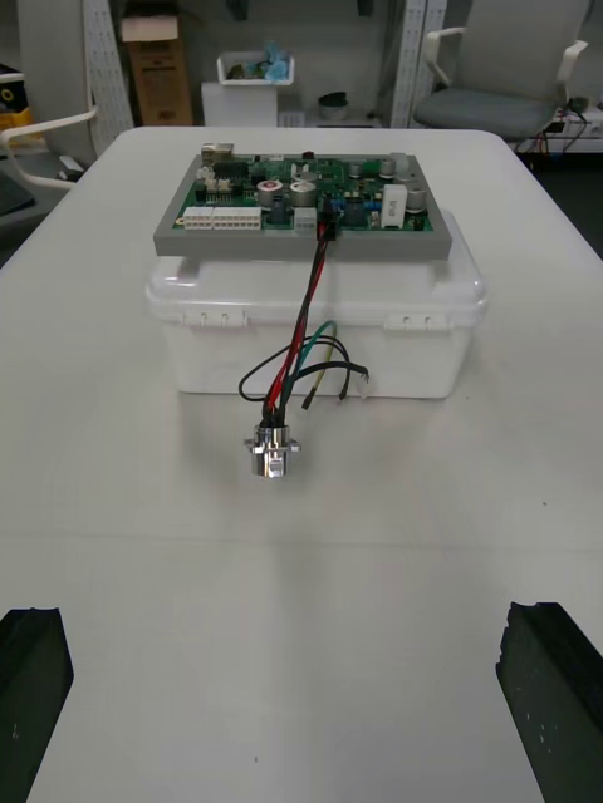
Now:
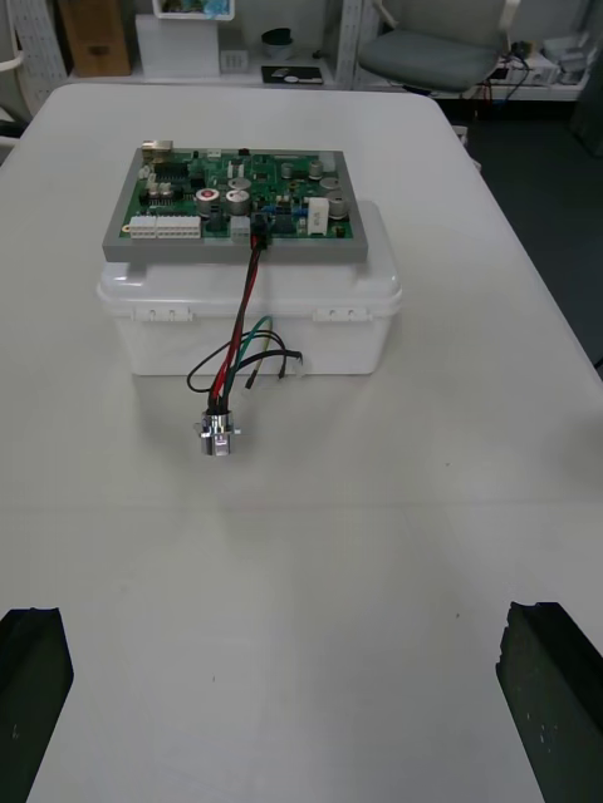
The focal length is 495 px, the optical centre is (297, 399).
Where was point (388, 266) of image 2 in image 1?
[471, 270]
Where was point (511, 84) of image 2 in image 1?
[568, 137]
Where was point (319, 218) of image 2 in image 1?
[395, 208]
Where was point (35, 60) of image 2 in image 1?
[109, 125]
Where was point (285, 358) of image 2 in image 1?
[349, 372]
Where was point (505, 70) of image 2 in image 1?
[562, 124]
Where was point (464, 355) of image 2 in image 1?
[553, 381]
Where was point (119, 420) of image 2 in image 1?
[160, 439]
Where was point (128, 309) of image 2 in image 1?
[177, 312]
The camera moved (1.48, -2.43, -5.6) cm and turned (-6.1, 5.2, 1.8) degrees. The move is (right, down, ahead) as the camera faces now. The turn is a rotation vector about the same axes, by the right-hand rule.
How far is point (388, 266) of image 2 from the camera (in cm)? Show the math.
In image 1: (471, 270)
Lens distortion: small
Corrected for the turn = (471, 270) rotated by (6.1, -5.2, -1.8) degrees = (422, 211)
Shift in y = 211 - 266 = -55 px
Pixels from centre = 211 - 399 = -188 px
Depth = (focal length * move down - pixels from centre * move ahead) / shift = (495 * (-2.43) - (-188) * (-5.6)) / (-55) = (-1202.85 - 1052.8) / (-55) = -2255.65 / (-55) = 41.0 cm
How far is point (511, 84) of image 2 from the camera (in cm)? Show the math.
In image 1: (568, 137)
Lens distortion: too large to triangulate
Depth ~ 257.0 cm
